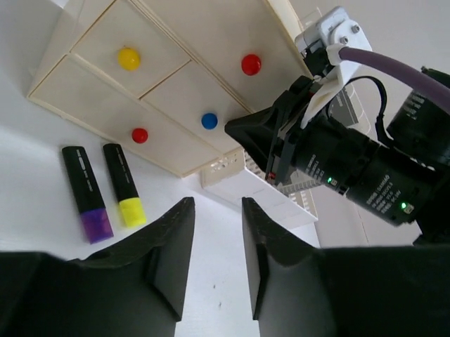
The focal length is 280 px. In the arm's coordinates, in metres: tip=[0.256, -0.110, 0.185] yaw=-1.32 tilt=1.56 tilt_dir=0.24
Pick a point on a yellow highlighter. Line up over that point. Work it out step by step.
Yellow highlighter: at (124, 184)
Where the gripper would land: (50, 270)
Offset right in the picture ≈ 0.038 m
Offset up in the picture ≈ 0.108 m
Picture right, in the arm's axes = (cos(yaw), sin(yaw)) = (cos(-1.32), sin(-1.32)) = (0.248, -0.969)
Picture up, in the arm's axes = (-sin(yaw), cos(yaw)) = (0.969, 0.248)
Move = offset right × picture right + offset up × picture up = 0.038 × (0.248, -0.969) + 0.108 × (0.969, 0.248) = (0.114, -0.010) m
Target = tip + move = (0.256, -0.110) + (0.114, -0.010) = (0.370, -0.120) m
Length of the move = √(0.114² + (-0.010)²) = 0.114 m
Lined up to begin with (within 0.02 m)? 0.114 ≥ 0.02, so no
